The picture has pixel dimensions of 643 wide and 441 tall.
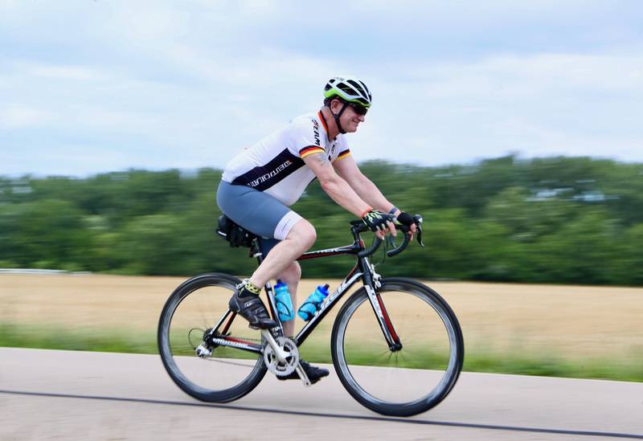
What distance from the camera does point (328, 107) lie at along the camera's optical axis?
5137 mm

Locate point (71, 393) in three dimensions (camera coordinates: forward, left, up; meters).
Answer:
(5.67, 1.57, -1.09)

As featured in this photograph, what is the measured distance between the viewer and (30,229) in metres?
16.8

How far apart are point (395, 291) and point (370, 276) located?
16cm

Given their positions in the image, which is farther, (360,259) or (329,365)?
(329,365)

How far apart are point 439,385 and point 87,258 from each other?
12301 millimetres

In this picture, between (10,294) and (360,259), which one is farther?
(10,294)

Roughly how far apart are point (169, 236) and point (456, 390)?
10.4m

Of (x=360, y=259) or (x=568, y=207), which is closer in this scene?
(x=360, y=259)

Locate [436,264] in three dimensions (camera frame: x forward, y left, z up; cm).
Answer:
(1497, -192, -74)

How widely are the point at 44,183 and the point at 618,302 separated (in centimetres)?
1143

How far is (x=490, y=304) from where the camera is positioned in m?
11.4

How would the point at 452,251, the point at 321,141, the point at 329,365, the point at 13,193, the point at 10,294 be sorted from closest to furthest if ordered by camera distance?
the point at 321,141 → the point at 329,365 → the point at 10,294 → the point at 452,251 → the point at 13,193

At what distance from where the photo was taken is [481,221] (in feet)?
51.5

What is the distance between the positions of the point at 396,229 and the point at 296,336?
89 cm

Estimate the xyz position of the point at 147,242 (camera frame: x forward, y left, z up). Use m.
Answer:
(15.70, 3.04, -0.39)

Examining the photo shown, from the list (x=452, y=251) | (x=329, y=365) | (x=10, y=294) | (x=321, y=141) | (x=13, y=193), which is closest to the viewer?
(x=321, y=141)

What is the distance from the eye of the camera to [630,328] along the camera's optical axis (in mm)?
9281

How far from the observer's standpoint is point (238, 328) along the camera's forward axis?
5492 mm

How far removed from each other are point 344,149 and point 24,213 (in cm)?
1286

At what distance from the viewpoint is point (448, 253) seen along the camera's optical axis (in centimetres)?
1484

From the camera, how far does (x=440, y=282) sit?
48.5ft

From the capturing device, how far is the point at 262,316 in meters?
5.21
